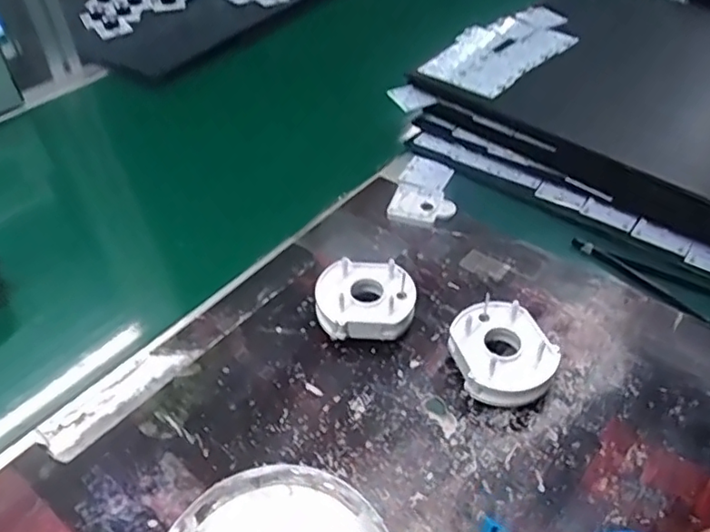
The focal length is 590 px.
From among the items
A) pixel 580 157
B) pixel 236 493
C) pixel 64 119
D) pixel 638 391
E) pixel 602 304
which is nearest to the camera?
pixel 236 493

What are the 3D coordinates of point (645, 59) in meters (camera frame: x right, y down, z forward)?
(0.268, -0.190, 0.548)

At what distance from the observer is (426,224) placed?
0.509 meters

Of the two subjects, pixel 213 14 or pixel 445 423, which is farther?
pixel 213 14

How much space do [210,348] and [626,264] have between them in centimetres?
33.0

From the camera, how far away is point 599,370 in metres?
0.406

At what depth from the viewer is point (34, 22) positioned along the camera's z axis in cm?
70.1

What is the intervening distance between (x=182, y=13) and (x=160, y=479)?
702 mm

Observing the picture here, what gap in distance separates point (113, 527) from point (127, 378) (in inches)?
4.07

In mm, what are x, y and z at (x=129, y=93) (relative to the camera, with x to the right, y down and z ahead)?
(-307, -236, 810)

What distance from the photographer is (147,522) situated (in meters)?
0.342

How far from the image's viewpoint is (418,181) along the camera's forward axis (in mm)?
558

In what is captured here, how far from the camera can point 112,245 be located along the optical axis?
98.7 cm

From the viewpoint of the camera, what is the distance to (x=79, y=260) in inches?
37.49

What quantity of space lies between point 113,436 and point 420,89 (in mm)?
428

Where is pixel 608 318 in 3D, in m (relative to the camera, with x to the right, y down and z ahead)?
(0.186, 0.038, 0.435)

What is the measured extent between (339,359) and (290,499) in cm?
10.3

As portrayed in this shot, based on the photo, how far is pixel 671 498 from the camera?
0.343m

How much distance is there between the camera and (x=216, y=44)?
84.0cm

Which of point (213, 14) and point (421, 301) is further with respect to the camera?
point (213, 14)

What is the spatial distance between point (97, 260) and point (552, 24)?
0.779 metres

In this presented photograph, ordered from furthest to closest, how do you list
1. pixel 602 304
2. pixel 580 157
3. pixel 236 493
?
pixel 580 157 → pixel 602 304 → pixel 236 493

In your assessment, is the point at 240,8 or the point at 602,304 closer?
the point at 602,304
